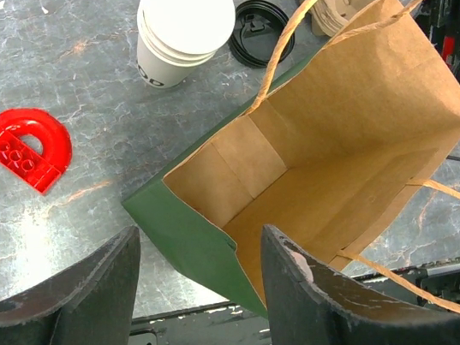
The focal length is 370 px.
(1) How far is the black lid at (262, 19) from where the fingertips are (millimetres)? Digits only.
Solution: 448
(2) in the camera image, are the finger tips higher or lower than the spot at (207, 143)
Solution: lower
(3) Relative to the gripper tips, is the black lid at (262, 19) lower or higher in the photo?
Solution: higher
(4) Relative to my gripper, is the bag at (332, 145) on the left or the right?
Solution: right
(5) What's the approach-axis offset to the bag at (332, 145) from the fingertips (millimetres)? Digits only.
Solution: 209
